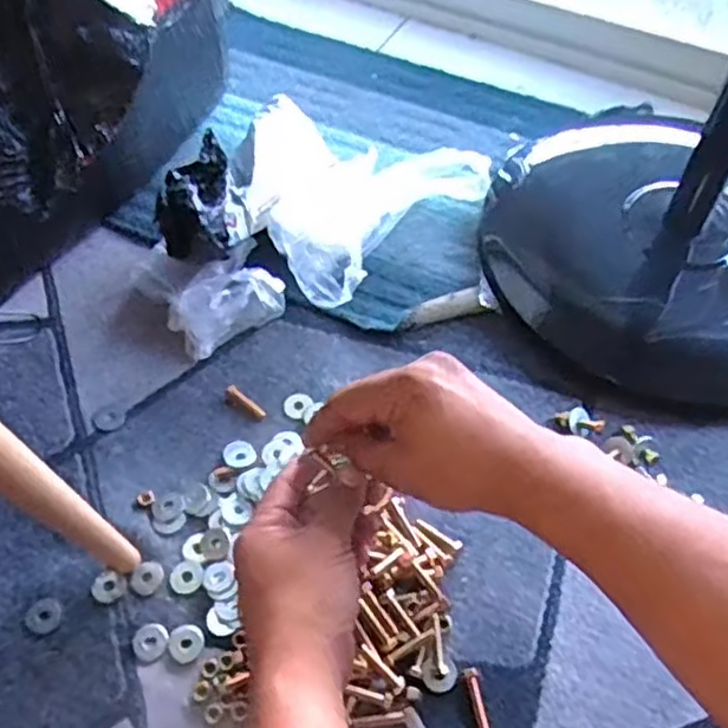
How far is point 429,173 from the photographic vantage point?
29.61 inches

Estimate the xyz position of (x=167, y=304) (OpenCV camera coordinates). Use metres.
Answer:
(-0.178, -0.054, 0.701)

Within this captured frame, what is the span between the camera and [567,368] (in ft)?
2.216

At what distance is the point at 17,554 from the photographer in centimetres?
58.8

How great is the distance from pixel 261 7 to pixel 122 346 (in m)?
0.584

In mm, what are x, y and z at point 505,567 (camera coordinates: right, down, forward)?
(106, 153, 581)

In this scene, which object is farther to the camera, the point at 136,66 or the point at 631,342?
the point at 631,342

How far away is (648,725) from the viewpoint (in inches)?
20.25

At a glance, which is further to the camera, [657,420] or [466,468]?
[657,420]

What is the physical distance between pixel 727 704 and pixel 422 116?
690mm

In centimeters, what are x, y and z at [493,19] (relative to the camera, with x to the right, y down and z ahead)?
(15.8, -42.1, 94.9)

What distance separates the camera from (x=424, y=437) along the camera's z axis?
42.9 centimetres

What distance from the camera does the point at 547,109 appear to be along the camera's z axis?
85.5 cm

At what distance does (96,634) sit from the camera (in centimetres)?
55.8

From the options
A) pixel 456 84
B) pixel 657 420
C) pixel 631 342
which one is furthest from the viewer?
pixel 456 84

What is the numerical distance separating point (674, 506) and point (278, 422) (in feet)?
1.148

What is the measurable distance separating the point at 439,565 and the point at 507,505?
0.178 metres

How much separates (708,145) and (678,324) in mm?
180

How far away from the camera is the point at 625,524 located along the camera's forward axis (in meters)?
0.377

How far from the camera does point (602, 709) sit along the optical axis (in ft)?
1.715

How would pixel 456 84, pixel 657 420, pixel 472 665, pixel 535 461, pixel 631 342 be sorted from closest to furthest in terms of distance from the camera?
pixel 535 461 → pixel 472 665 → pixel 657 420 → pixel 631 342 → pixel 456 84

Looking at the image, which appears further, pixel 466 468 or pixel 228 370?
pixel 228 370

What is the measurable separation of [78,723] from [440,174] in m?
0.550
